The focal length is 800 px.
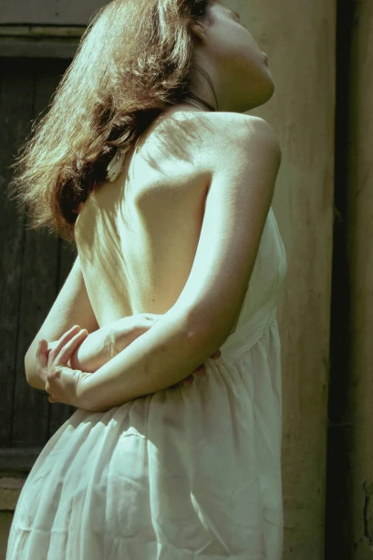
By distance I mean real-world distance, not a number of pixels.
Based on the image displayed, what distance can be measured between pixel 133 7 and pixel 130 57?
12 centimetres

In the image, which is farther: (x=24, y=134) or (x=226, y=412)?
(x=24, y=134)

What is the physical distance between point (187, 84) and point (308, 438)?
5.36 feet

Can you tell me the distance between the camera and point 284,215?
2811mm

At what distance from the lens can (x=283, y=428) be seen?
8.92 ft

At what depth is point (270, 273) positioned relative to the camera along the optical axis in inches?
53.5

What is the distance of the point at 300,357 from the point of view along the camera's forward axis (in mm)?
2752

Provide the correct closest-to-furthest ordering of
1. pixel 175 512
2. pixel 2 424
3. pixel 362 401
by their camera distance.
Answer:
pixel 175 512 → pixel 362 401 → pixel 2 424

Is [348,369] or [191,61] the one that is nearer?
[191,61]

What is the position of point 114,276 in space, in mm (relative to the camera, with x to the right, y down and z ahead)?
(-125, -6, 1392)

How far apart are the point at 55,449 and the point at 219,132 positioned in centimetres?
56

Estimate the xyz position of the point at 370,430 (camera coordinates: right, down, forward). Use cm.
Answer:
(60, 49, 263)

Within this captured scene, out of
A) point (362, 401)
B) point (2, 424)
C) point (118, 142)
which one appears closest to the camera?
point (118, 142)

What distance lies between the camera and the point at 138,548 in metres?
1.10

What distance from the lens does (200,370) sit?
1223 mm

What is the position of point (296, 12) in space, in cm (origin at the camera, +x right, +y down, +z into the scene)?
(40, -97, 291)

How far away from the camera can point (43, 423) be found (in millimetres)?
3317

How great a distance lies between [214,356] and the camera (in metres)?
1.23

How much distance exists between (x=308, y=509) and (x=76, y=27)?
218cm

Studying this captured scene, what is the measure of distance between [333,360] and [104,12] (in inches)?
71.7

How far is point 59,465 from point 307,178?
184cm

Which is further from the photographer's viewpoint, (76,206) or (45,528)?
(76,206)

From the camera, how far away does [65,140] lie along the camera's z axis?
57.4 inches
